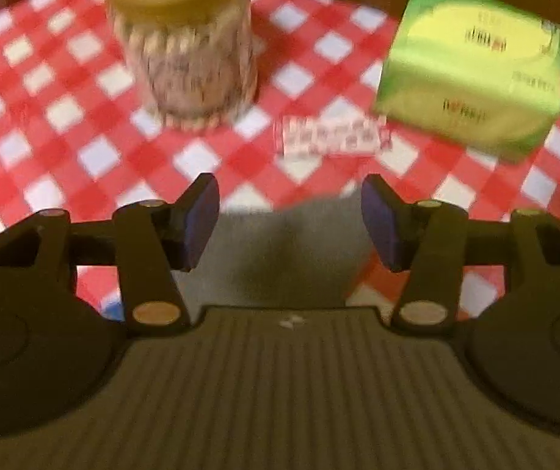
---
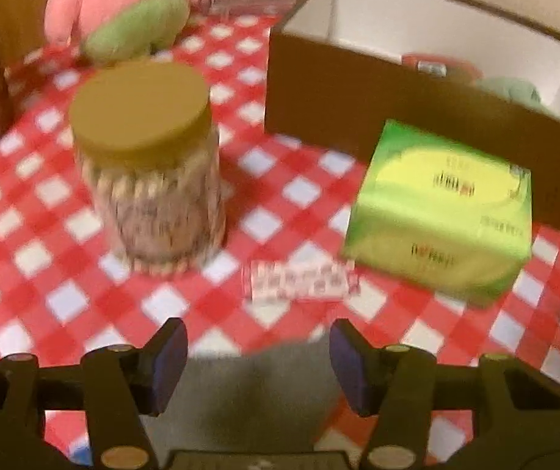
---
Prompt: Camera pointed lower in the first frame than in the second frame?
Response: yes

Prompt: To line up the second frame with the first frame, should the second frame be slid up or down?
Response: up

